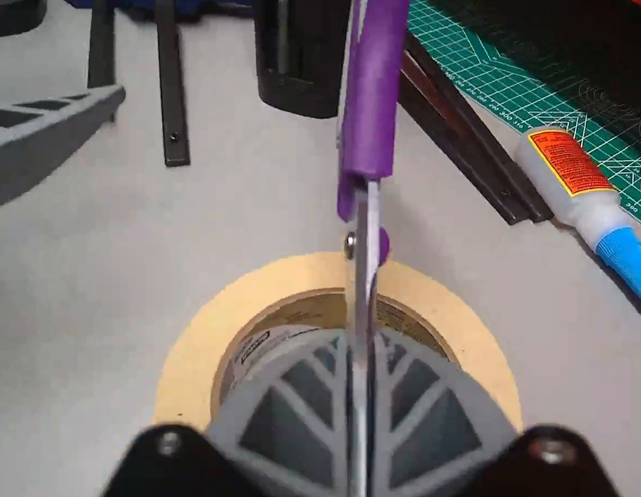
How much greater is the camera distance to point 75,298 than to point 367,245, in cm? No need to be exact. Digits only.
10

Between point 91,131 and the scissors at 380,43, which is nearer the lens?
scissors at 380,43

how far point 91,131 from the scissors at 380,43
(Unit: cm) No need to be exact. Digits only.
10

how much farther is point 640,146 compared to point 121,227
(Unit: cm) No need to be exact. Digits only.
5

how far is point 367,245 from point 167,101 in real life
(Unit: cm) No need to be exact. Digits only.
21

Which is closer to the camera if you compare point 142,284 and point 167,101?
point 142,284

Quick check: how far is point 640,146 from point 121,227, in cm? No need to be exact. Digits only.
29

Let me check the distance from point 75,298 to point 142,284. (Unit: cm) No need to be exact. Digits only.
3

